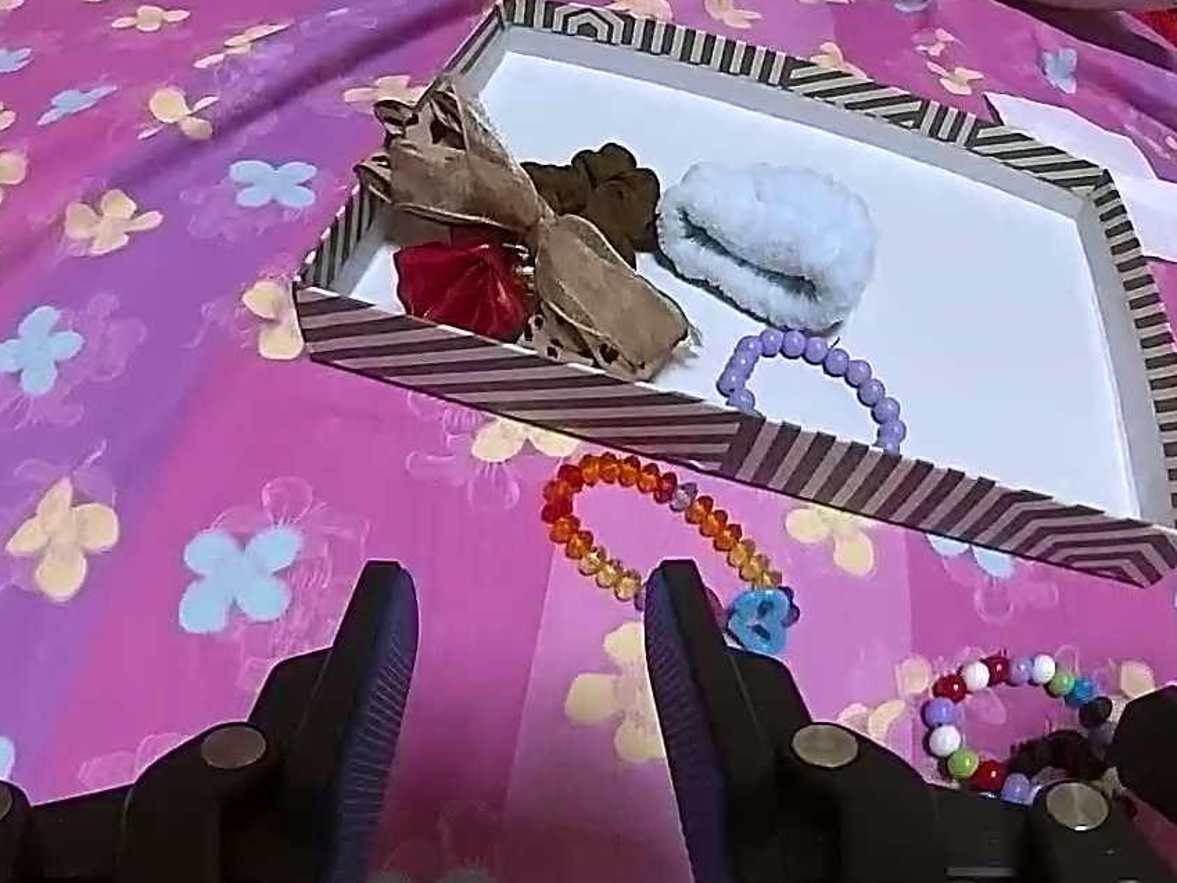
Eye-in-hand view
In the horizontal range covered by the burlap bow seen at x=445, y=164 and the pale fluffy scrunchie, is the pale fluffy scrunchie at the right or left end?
right
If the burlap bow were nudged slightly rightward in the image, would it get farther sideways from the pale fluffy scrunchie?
no
